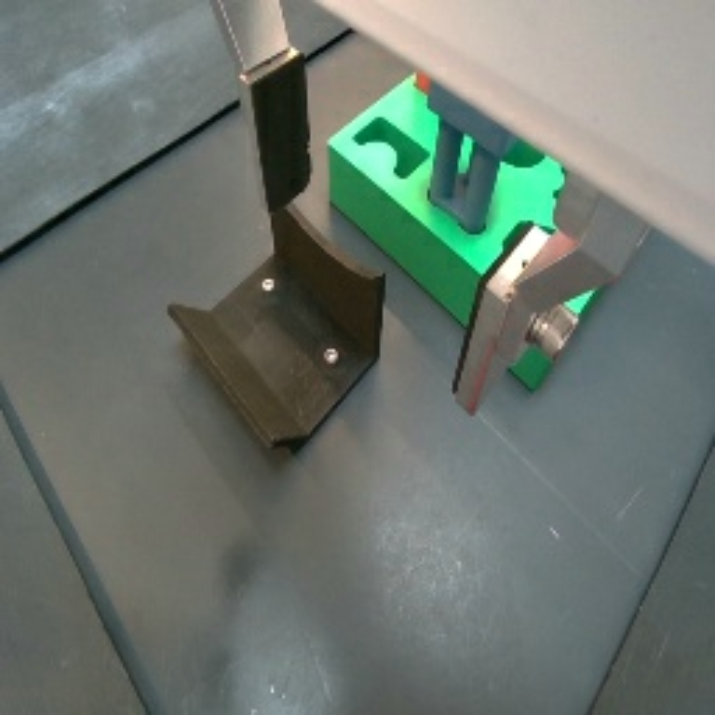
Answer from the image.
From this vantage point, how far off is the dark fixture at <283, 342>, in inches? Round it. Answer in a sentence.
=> I'd say 14 inches.
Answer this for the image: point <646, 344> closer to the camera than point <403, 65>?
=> Yes
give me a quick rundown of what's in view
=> Two gripper fingers reach into view over a grey work surface. A dark bracket-like holder with two screws sits on the surface, and behind it is a green block with shaped cutouts. A blue-grey part with prongs is standing in the green block.
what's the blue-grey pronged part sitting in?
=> It's sitting in the green block with the cutouts.
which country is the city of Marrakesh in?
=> Marrakesh is in Morocco.
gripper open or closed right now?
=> Open, fingers apart
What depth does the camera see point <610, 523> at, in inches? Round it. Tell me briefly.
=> Around 11 inches.
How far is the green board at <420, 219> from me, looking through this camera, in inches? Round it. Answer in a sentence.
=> It's 13 inches away.
